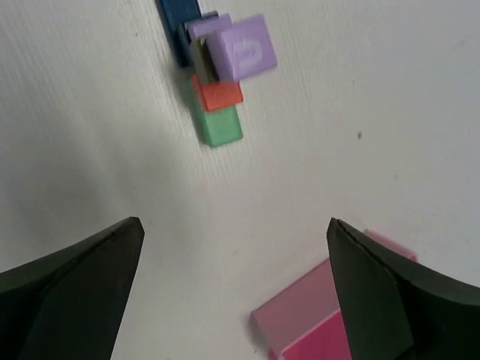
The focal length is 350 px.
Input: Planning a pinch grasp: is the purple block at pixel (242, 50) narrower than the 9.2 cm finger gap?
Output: Yes.
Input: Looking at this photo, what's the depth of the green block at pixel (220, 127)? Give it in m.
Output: 0.290 m.
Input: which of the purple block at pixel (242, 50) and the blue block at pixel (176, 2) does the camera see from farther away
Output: The blue block.
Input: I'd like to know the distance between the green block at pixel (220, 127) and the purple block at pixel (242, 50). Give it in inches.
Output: 4.0 in.
